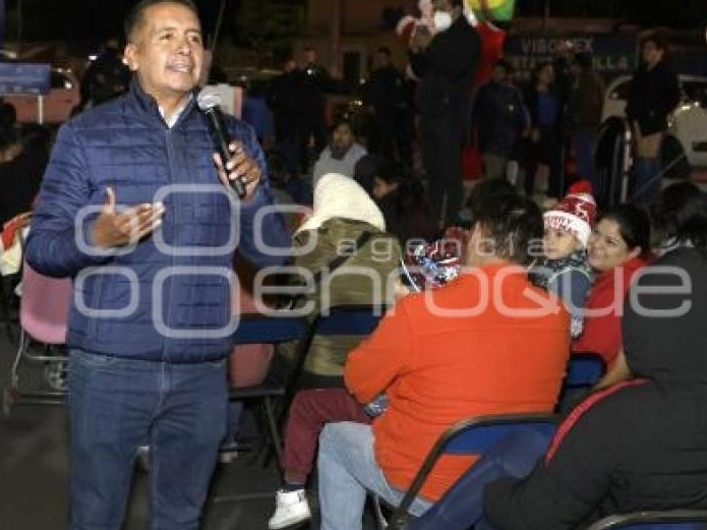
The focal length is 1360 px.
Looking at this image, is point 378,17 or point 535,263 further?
point 378,17

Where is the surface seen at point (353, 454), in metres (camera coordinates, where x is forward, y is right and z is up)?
(4.37, 0.00, -0.61)

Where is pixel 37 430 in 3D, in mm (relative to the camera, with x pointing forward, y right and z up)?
(6791, -1574, -825)

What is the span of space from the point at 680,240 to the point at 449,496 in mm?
1877

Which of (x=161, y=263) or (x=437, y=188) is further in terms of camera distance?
(x=437, y=188)

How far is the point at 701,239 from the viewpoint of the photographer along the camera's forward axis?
16.8 feet

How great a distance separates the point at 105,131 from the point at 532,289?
54.8 inches

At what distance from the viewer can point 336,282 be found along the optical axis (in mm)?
5763

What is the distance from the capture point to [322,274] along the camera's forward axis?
5814 millimetres

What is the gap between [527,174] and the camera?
53.8 ft

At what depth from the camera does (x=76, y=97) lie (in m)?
21.2

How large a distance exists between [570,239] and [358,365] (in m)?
2.31

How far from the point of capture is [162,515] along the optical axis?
3578 mm

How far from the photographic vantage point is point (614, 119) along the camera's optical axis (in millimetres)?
12097

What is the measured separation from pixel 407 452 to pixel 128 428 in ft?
3.13

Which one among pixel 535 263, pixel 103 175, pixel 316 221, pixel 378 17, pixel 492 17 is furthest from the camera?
pixel 378 17

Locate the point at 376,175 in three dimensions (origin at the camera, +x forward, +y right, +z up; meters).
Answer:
(8.55, 0.15, 0.56)

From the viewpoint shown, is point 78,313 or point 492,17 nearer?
point 78,313

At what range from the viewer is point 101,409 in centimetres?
339

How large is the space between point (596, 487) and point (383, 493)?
1.28 metres

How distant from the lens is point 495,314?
3.89 meters

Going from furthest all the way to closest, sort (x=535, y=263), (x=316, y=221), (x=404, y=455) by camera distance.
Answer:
1. (x=316, y=221)
2. (x=535, y=263)
3. (x=404, y=455)

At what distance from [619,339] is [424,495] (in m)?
1.59
